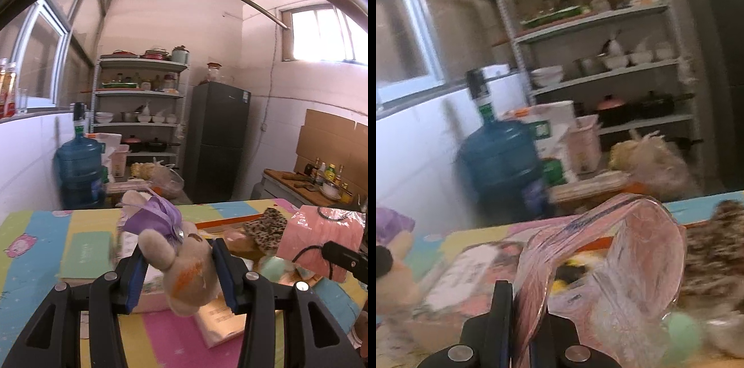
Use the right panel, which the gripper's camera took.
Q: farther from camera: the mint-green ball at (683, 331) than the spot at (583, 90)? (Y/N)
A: N
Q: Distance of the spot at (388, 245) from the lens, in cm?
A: 20.3 cm
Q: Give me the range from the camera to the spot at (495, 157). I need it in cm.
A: 104.5 cm
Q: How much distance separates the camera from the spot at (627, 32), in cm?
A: 196.0 cm
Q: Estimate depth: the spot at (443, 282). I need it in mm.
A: 310 mm
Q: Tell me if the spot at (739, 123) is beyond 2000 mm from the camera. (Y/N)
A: N
